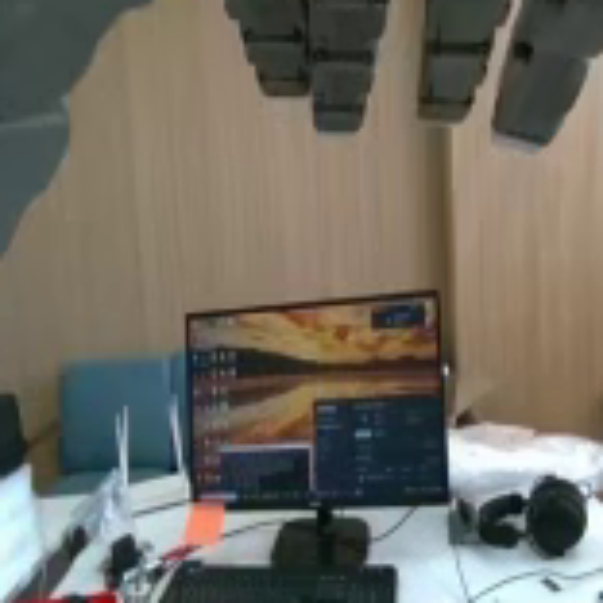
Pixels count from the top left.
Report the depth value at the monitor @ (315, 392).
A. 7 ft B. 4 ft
B
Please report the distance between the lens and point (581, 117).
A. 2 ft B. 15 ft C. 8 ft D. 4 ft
C
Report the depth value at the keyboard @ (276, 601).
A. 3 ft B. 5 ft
A
